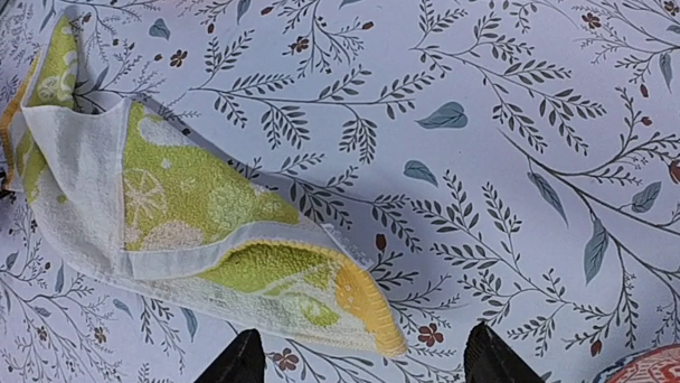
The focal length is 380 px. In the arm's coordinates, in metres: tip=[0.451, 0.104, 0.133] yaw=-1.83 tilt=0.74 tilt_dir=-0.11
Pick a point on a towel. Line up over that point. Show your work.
Towel: at (152, 216)
Going straight down, the gripper lands at: (388, 310)
Gap right in the image ≈ -0.161 m
Gap up in the image ≈ 0.052 m
Image right, in the arm's axes = (cos(yaw), sin(yaw)) = (cos(-1.83), sin(-1.83)) = (-0.256, -0.967)
Image up, in the arm's axes = (-sin(yaw), cos(yaw)) = (0.967, -0.256)
Move = gap right × image right + gap up × image up = -0.161 × (-0.256, -0.967) + 0.052 × (0.967, -0.256) = (0.091, 0.142) m
New position = tip + move = (0.451, 0.104) + (0.091, 0.142) = (0.542, 0.246) m
Distance to move = √(0.091² + 0.142²) = 0.169 m
Lined up already (within 0.02 m)? 0.169 ≥ 0.02, so no
